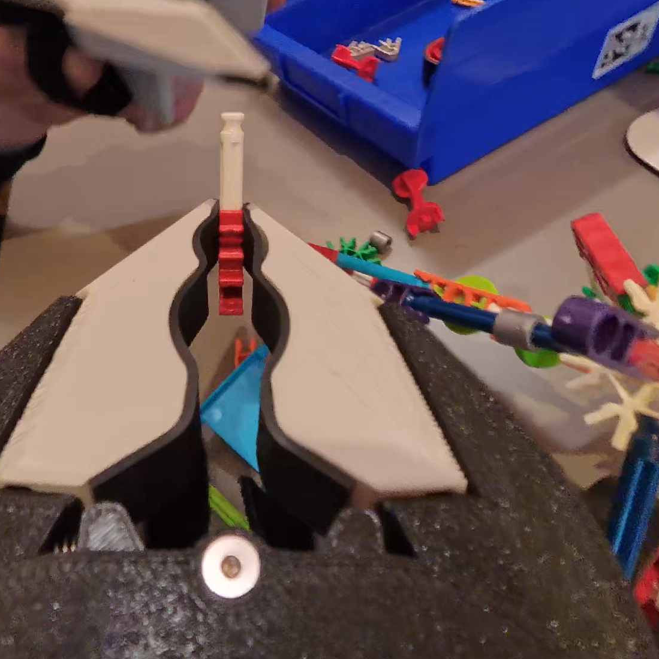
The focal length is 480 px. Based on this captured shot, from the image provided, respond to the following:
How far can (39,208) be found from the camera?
32.7 cm

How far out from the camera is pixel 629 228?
0.263 m

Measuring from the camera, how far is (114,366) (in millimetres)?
76

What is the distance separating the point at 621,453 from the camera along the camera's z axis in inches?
8.26

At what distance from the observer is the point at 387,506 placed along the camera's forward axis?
68mm

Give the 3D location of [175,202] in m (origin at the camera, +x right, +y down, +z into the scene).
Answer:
(-0.108, -0.089, 0.311)

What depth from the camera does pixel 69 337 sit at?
0.079 metres

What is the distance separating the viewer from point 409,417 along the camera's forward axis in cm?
7.9

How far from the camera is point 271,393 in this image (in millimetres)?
78

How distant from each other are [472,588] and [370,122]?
25.3 centimetres

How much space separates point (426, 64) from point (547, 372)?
8.95 inches

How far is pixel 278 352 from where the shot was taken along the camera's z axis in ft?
0.289

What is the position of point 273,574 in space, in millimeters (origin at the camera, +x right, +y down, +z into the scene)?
(-7, 25, 55)

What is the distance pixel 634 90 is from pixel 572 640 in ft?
1.147

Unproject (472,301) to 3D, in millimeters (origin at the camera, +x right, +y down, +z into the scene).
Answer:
(39, -10, 154)
